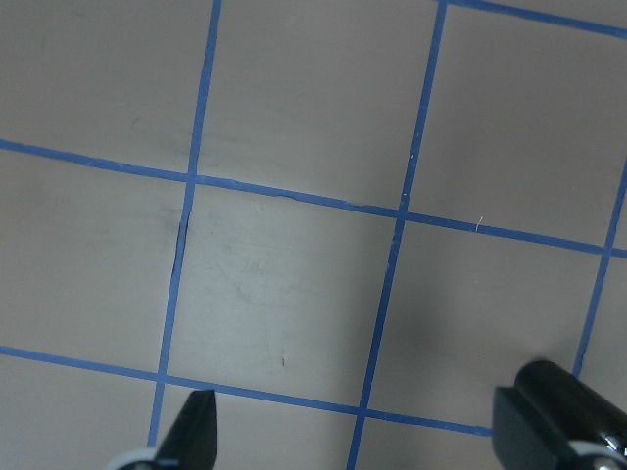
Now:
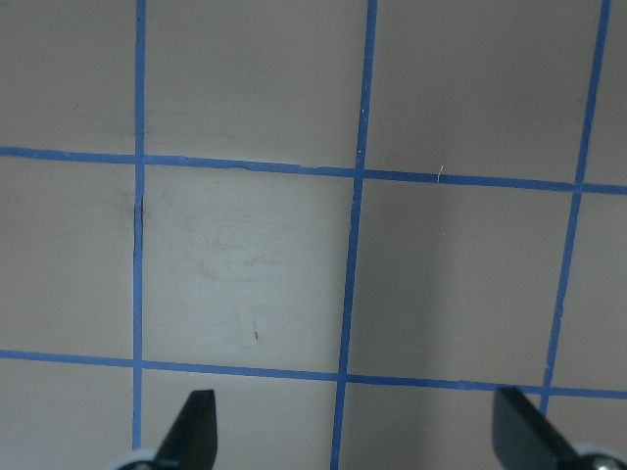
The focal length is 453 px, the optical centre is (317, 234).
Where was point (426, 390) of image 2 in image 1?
[443, 432]
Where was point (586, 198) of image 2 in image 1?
[613, 261]
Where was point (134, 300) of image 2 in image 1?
[167, 314]
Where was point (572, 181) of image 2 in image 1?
[602, 245]
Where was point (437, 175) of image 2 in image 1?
[476, 225]
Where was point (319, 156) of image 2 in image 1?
[366, 194]
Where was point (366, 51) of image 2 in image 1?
[422, 101]
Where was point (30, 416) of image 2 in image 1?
[45, 421]
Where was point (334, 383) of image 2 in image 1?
[354, 417]
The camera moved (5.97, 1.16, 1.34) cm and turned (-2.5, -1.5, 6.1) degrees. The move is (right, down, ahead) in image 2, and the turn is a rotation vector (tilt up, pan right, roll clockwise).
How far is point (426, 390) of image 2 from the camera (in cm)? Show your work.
In image 1: (443, 432)
Lens distortion: small
Without the rotation = (443, 432) rotated by (2.5, 1.5, -6.1) degrees = (473, 396)
Disparity in x = 473 − 426 = 47 px
Pixels from centre = 473 − 317 = 156 px
Depth = (focal length × move right − pixels from centre × move ahead) ÷ disparity = (453 × 5.97 − 156 × 1.34) ÷ 47 = (2704.41 − 209.04) ÷ 47 = 2495.37 ÷ 47 = 53.1 cm
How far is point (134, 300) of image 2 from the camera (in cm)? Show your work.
In image 1: (167, 314)
Lens distortion: small
Without the rotation = (167, 314) rotated by (2.5, 1.5, -6.1) degrees = (189, 308)
Disparity in x = 189 − 134 = 55 px
Pixels from centre = 189 − 317 = -128 px
Depth = (focal length × move right − pixels from centre × move ahead) ÷ disparity = (453 × 5.97 − (-128) × 1.34) ÷ 55 = (2704.41 − (-171.52)) ÷ 55 = 2875.93 ÷ 55 = 52.3 cm
